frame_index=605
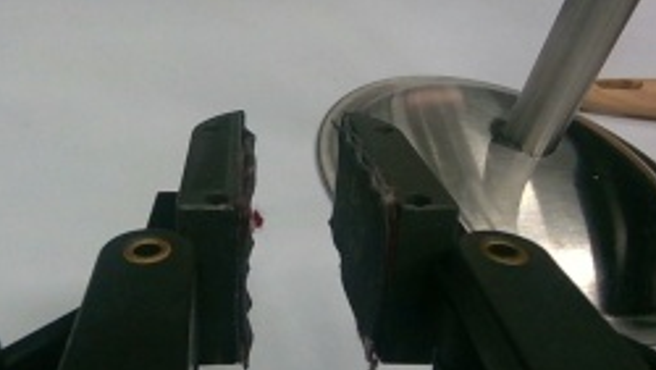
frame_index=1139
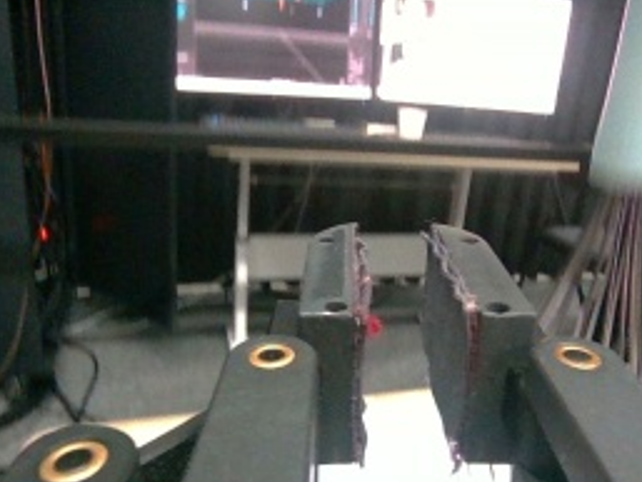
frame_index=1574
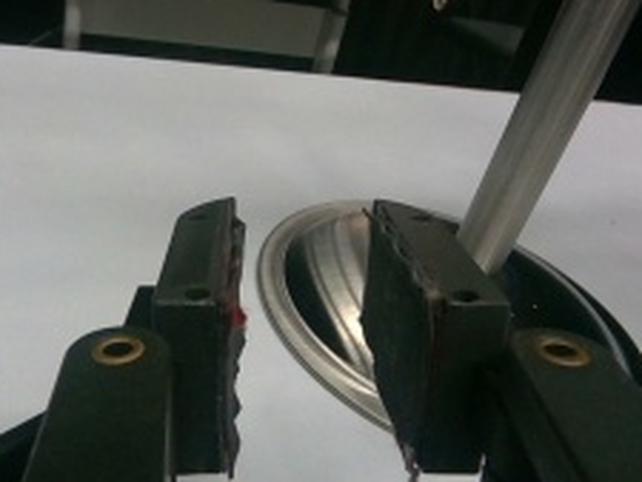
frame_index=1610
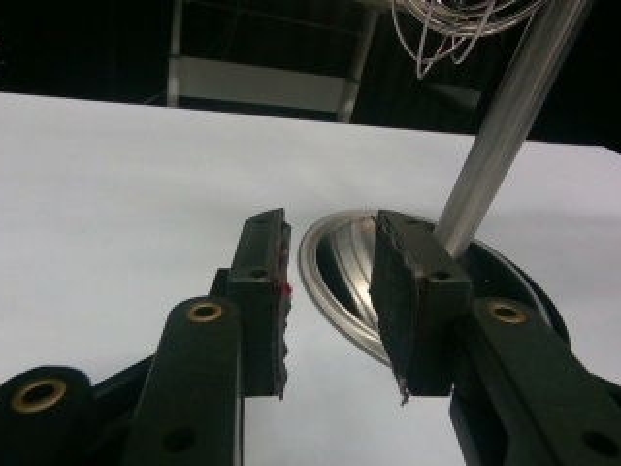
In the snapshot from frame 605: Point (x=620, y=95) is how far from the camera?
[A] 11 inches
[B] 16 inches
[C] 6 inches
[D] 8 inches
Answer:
[A]
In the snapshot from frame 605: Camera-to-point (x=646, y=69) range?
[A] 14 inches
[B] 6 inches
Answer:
[A]
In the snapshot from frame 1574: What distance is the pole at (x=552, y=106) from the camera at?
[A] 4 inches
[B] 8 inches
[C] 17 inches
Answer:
[B]
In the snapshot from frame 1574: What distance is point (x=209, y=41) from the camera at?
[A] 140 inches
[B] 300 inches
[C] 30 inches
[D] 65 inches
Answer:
[D]
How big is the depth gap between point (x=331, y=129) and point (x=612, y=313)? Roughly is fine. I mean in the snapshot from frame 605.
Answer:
2 inches.
